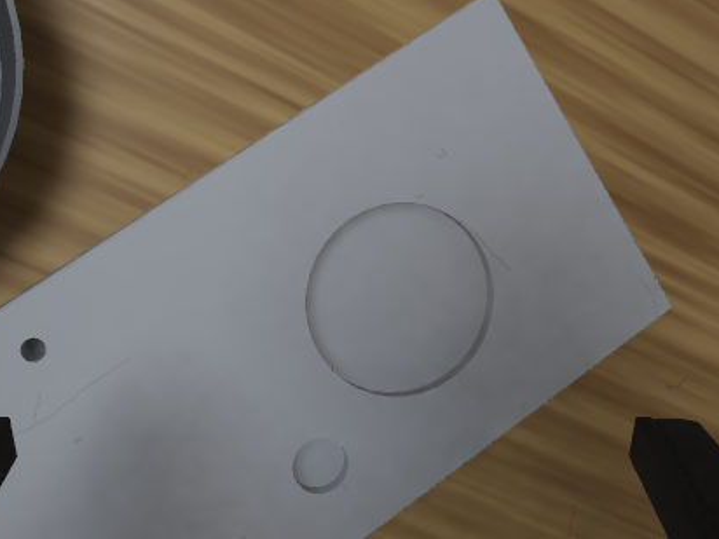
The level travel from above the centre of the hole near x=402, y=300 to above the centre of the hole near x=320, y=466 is 1.4 inches.
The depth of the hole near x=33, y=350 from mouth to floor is 0.3 inches.
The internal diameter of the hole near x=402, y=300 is 1.5 inches.
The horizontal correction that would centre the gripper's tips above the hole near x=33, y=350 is 1.6 inches.
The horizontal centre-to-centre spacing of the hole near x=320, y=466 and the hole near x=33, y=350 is 2.2 inches.
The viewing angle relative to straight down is 16°.
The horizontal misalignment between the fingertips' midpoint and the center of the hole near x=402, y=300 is 1.1 inches.
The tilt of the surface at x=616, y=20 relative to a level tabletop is 0°.
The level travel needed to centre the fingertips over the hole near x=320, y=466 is 1.1 inches.
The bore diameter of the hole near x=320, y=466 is 0.4 inches.
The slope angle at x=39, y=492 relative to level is 0°.
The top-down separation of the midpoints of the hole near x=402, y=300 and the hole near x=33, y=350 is 2.6 inches.
